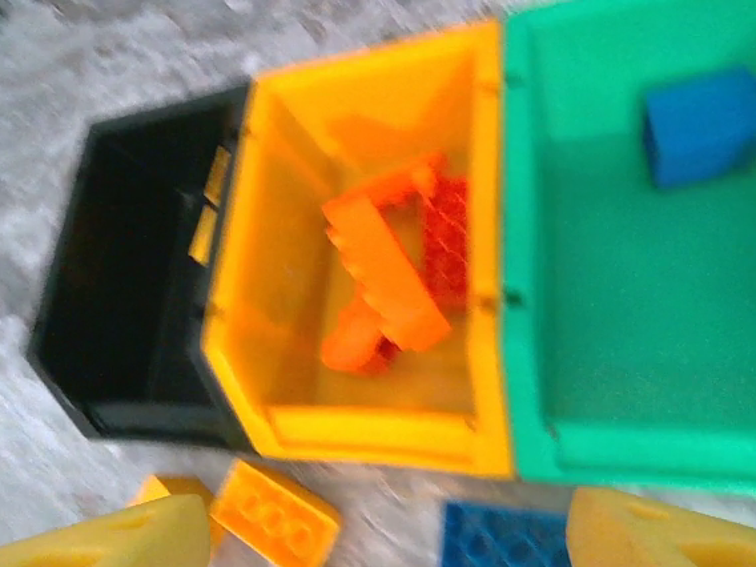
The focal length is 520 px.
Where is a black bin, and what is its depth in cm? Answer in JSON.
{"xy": [128, 320], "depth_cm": 31.4}
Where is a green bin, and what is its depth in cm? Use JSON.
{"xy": [648, 333], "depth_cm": 22.4}
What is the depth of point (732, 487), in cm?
17.4
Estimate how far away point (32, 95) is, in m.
0.495
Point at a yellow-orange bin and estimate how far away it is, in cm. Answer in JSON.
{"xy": [353, 433], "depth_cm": 22.2}
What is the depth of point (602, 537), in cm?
8.1
